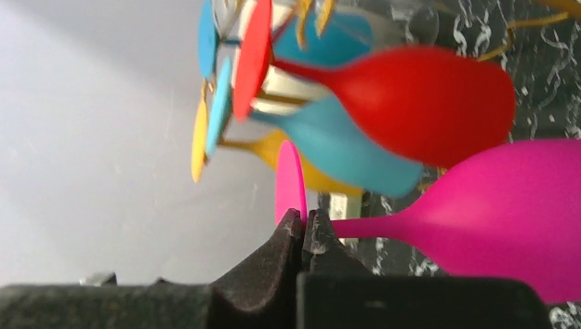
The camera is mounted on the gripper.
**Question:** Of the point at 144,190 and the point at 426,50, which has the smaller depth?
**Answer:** I'd say the point at 426,50.

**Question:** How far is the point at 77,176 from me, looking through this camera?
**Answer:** Close to 76.6 cm.

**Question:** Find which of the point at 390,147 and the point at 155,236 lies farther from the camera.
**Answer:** The point at 155,236, it's more distant.

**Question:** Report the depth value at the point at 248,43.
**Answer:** 24.8 cm from the camera.

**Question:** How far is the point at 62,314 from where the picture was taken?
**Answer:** Its depth is about 3.3 cm.

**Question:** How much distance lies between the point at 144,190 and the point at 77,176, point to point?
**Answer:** Best guess: 11.6 cm.

